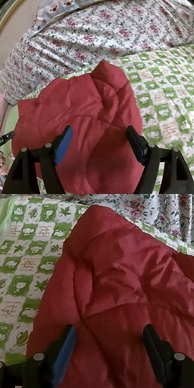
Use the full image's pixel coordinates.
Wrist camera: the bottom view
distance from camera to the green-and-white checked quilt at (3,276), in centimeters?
23.3
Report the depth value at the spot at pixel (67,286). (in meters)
0.150
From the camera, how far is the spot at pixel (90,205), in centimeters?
31.0
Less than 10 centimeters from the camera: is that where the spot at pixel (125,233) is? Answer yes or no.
no
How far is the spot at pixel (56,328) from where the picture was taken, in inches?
4.8
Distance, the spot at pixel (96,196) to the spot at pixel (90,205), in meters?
0.027
